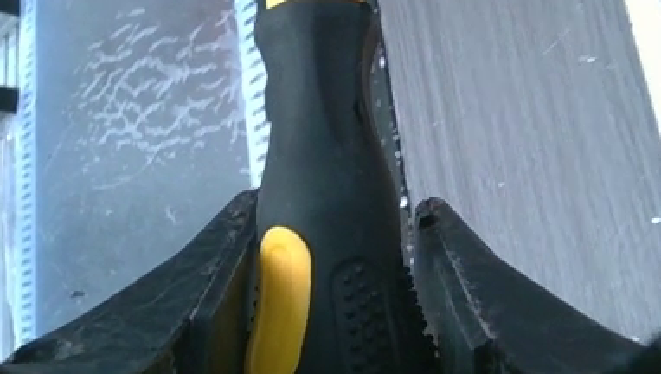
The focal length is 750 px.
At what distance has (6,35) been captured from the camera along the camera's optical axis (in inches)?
33.04

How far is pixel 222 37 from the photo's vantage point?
0.537 m

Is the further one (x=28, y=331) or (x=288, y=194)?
(x=28, y=331)

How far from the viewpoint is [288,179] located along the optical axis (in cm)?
11.3

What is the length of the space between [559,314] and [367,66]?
0.051 metres

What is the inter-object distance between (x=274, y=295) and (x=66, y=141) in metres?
0.649

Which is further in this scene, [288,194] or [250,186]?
[250,186]

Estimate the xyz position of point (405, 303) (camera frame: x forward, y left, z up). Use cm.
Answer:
(10.6, -1.1, -1.6)

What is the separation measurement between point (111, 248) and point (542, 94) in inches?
15.93

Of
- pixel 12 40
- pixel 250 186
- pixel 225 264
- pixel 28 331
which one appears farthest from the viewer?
pixel 12 40

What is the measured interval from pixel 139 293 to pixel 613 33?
11.14 inches

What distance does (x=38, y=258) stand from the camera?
28.43 inches

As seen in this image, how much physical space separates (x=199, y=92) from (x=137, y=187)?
10.4cm

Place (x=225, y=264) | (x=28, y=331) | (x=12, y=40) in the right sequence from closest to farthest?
(x=225, y=264) → (x=28, y=331) → (x=12, y=40)

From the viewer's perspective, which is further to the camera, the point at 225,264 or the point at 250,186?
the point at 250,186

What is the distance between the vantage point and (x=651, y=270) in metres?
0.304

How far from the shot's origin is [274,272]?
0.108 m

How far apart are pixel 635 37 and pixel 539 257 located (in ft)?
0.353

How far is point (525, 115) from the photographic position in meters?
0.353

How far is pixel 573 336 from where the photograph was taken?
0.081 metres

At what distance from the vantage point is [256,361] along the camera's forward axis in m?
0.104

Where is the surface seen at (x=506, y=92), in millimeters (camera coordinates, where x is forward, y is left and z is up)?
(362, -86, 46)

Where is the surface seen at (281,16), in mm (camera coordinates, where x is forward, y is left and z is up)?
(120, 8, 28)
